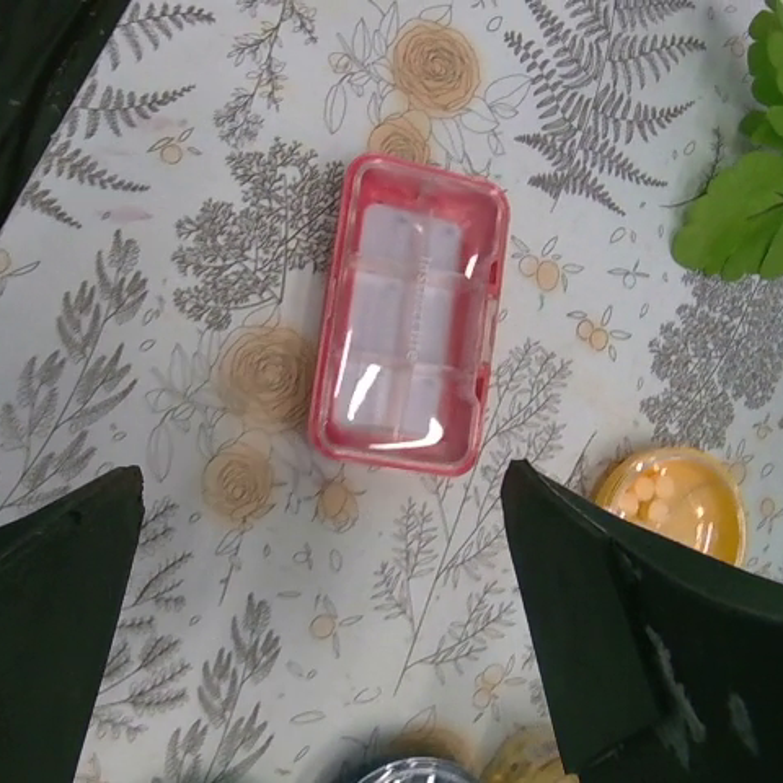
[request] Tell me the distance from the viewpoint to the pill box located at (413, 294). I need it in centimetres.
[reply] approximately 25.4 centimetres
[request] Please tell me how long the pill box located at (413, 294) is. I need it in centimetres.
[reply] approximately 11.2 centimetres
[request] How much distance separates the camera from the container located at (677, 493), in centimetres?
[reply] approximately 27.5 centimetres
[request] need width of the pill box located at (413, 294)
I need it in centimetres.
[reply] approximately 6.7 centimetres
